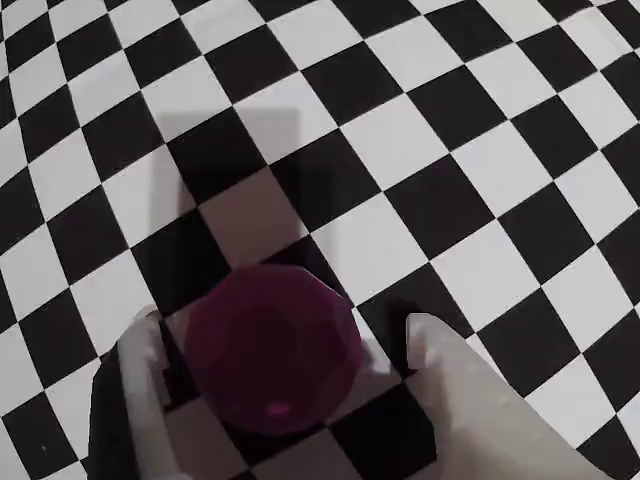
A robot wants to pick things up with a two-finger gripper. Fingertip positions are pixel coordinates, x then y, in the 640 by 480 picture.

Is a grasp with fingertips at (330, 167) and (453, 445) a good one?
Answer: No

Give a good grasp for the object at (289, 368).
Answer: [[213, 460], [347, 247]]

